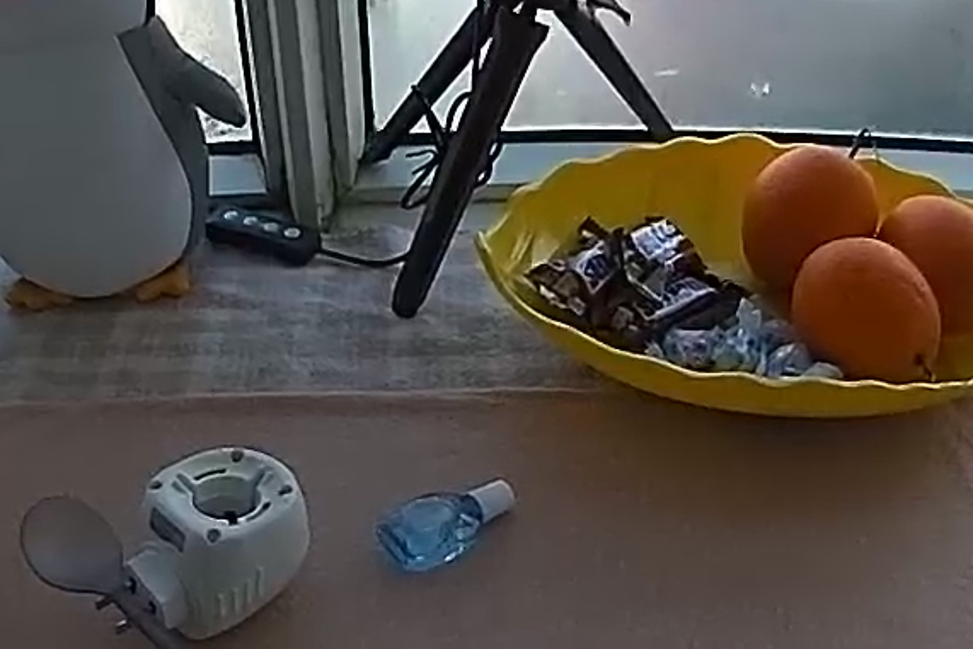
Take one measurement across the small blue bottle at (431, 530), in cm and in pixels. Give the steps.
Real size ≈ 5.7 cm
Opposite edges: (384, 551), (513, 495)
Apparent size = √((513 - 384)² + (551 - 495)²) = 141 px
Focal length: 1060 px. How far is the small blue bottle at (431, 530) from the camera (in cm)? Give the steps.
Distance from the camera = focal length × real size / apparent size = 1060 × 5.7 / 141 = 42.9 cm
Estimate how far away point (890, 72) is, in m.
0.588
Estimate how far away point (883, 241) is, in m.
0.481
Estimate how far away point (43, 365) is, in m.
0.520
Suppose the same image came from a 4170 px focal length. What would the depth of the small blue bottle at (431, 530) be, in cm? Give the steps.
Distance from the camera = focal length × real size / apparent size = 4170 × 5.7 / 141 = 168.6 cm
